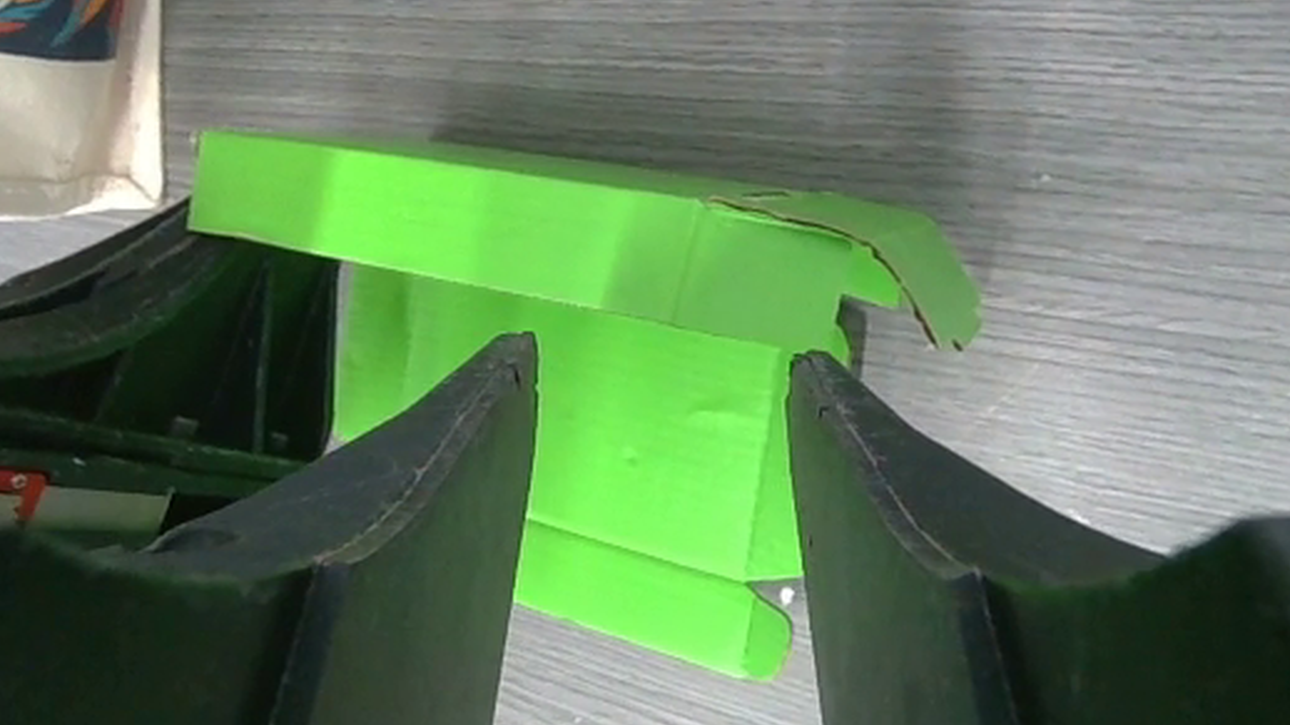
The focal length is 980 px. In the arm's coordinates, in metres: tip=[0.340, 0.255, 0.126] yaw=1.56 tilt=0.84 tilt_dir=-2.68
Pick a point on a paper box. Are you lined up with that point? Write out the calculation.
Paper box: pixel (668, 290)
Spot straight below the gripper: (705, 345)
Error right in the image ≈ -0.007 m
Error up in the image ≈ 0.009 m
Image right, in the arm's axes = (cos(yaw), sin(yaw)) = (cos(1.56), sin(1.56)) = (0.011, 1.000)
Image up, in the arm's axes = (-sin(yaw), cos(yaw)) = (-1.000, 0.011)
Move = error right × image right + error up × image up = -0.007 × (0.011, 1.000) + 0.009 × (-1.000, 0.011) = (-0.009, -0.007) m
Target = tip + move = (0.340, 0.255) + (-0.009, -0.007) = (0.331, 0.248) m
Length of the move = √((-0.009)² + (-0.007)²) = 0.011 m
Lined up (within 0.02 m)? 0.011 < 0.02, so yes
